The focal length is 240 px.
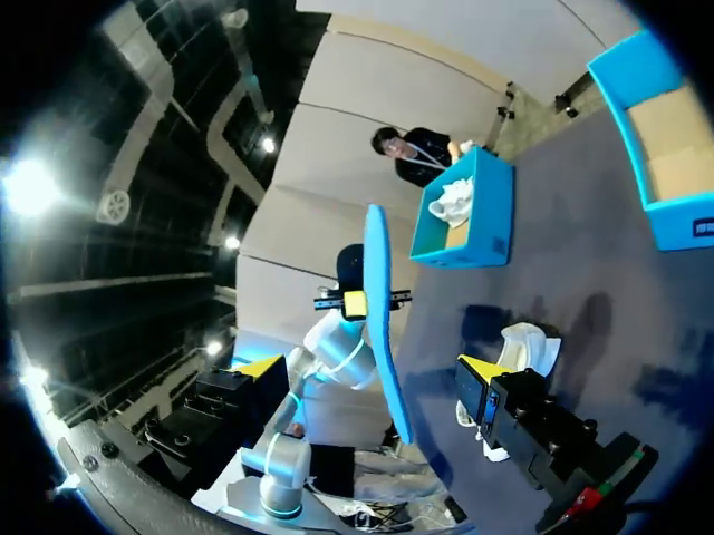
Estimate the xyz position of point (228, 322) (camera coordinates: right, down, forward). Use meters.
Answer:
(-3.614, 1.217, 5.015)

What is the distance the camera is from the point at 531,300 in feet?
1.406

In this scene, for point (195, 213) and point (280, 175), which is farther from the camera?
point (195, 213)

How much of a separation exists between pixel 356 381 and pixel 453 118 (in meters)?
2.246

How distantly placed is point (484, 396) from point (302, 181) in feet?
6.993

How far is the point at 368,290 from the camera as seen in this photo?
22.8 centimetres

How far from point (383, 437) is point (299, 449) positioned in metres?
2.396

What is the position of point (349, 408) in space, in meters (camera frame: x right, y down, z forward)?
(-0.232, 1.381, 2.128)

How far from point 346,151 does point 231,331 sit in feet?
17.079

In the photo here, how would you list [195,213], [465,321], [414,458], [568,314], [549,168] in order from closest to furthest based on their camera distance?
[568,314] < [549,168] < [465,321] < [414,458] < [195,213]

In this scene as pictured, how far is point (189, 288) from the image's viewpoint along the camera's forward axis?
406.4cm

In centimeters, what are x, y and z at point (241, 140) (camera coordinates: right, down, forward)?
(-287.6, -293.3, 397.5)

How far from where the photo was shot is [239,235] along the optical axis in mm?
4813

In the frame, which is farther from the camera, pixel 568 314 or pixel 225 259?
pixel 225 259

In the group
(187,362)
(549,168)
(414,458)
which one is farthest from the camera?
(187,362)

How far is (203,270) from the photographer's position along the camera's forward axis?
174.72 inches

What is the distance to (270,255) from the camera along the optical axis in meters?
1.687

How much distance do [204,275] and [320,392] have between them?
440.7cm

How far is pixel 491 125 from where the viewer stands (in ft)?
5.766

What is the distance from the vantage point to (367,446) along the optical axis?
220.7cm

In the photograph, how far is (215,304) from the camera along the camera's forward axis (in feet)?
16.398

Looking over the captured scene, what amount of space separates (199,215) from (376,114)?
166.94 inches
